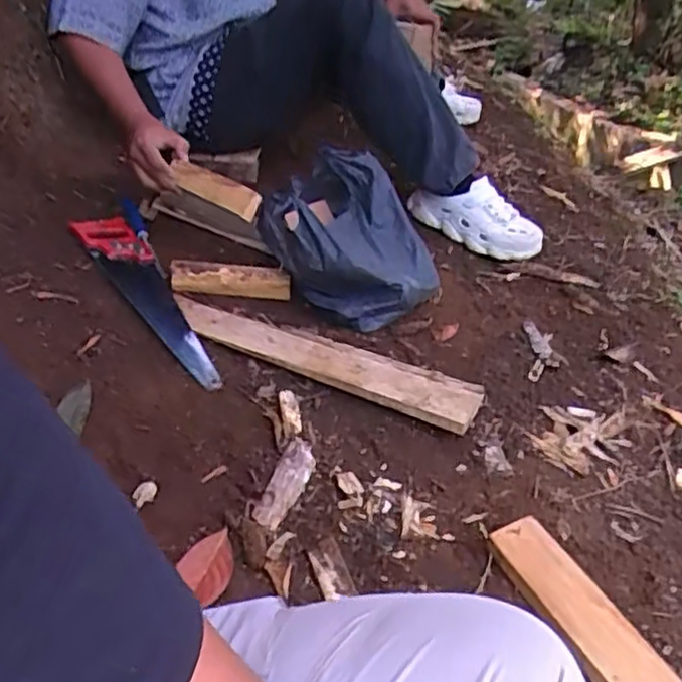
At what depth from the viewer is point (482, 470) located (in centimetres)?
86.3

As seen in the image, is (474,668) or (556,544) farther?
(556,544)

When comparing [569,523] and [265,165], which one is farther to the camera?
[265,165]

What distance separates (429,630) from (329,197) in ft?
2.942

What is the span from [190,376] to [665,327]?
821 mm

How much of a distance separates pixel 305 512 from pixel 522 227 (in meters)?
0.743

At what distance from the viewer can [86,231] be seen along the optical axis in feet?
4.067

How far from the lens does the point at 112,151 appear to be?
4.663 ft

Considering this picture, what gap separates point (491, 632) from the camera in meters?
0.427

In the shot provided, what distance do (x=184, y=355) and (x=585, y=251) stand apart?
2.803 feet

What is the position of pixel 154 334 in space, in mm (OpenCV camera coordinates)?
(-277, -10, 1060)

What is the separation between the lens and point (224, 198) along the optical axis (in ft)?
3.647

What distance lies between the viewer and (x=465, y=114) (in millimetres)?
1877

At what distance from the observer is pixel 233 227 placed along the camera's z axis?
1270mm

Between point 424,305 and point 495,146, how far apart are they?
101.2 centimetres

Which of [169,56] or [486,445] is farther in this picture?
[169,56]

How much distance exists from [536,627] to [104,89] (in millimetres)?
1124

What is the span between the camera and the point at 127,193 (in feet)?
4.569

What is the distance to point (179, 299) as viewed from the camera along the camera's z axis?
3.777ft

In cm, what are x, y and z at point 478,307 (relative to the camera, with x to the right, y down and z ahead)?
(22.5, -5.5, 117.1)

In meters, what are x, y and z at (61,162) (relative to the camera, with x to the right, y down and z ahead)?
(-0.537, -0.343, 1.372)

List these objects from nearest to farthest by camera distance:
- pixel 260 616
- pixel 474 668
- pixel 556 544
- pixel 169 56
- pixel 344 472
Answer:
pixel 474 668 → pixel 260 616 → pixel 556 544 → pixel 344 472 → pixel 169 56

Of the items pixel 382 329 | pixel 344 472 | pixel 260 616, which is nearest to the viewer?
pixel 260 616
